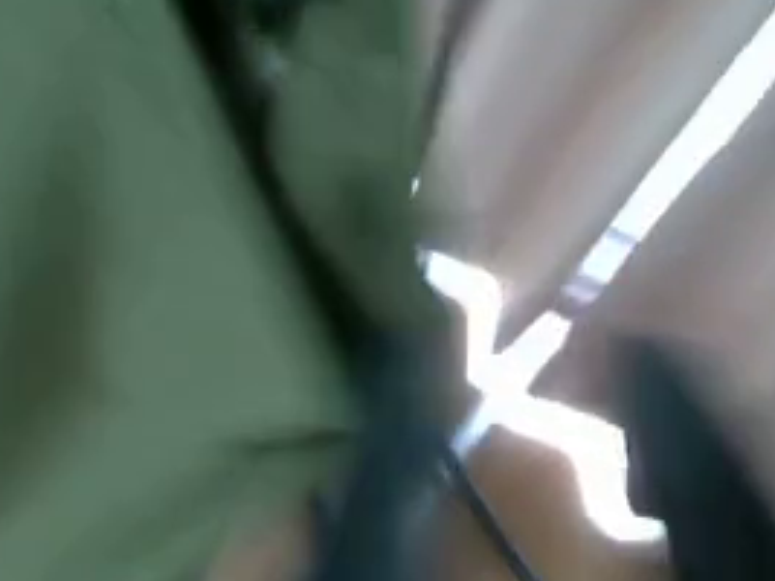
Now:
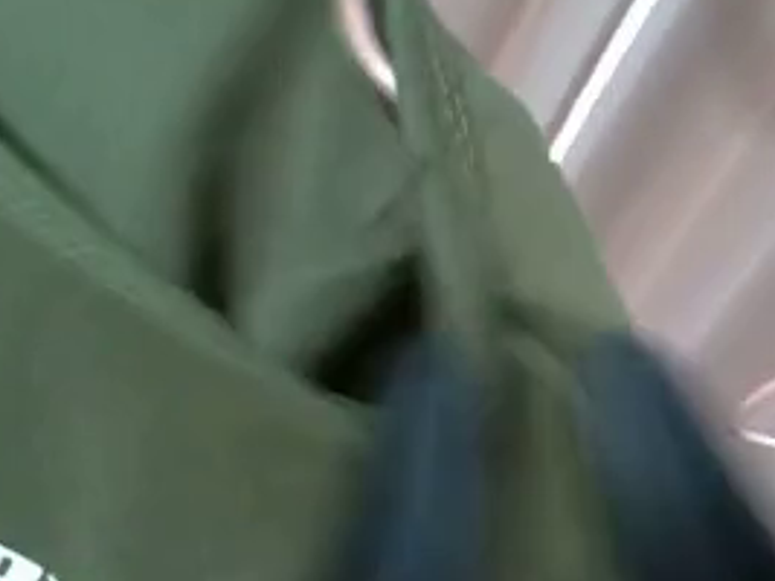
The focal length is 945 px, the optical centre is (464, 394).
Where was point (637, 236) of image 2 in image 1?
out of view
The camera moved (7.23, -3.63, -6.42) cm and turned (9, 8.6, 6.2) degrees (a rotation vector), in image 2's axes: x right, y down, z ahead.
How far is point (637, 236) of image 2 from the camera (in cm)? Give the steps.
In image 1: out of view, so can't triangulate
Depth ≈ 73.1 cm
